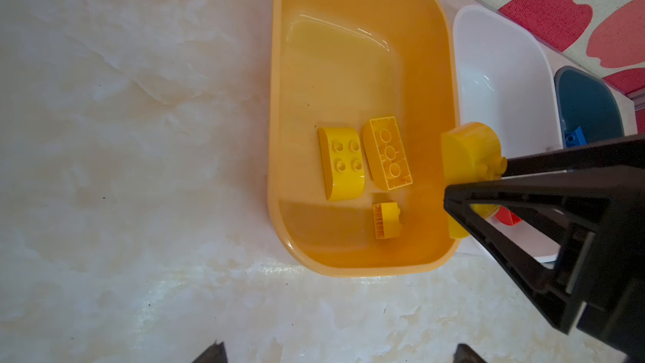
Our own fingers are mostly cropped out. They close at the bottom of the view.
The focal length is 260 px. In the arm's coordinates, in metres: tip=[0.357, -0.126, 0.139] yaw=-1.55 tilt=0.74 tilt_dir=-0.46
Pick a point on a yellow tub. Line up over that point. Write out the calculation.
Yellow tub: pixel (363, 63)
Where the gripper would land: (274, 303)
Offset right in the picture ≈ 0.082 m
Offset up in the picture ≈ 0.222 m
Picture right, in the arm's axes = (cos(yaw), sin(yaw)) = (cos(-1.55), sin(-1.55)) = (0.021, -1.000)
Picture up, in the arm's axes = (-sin(yaw), cos(yaw)) = (1.000, 0.021)
Move = offset right * picture right + offset up * picture up = 0.082 * (0.021, -1.000) + 0.222 * (1.000, 0.021) = (0.224, -0.077) m
Goal = tip + move = (0.357, -0.126) + (0.224, -0.077) = (0.581, -0.203) m
Length of the move = sqrt(0.224^2 + (-0.077)^2) = 0.237 m
Lined up already (within 0.02 m)? 0.237 >= 0.02, so no
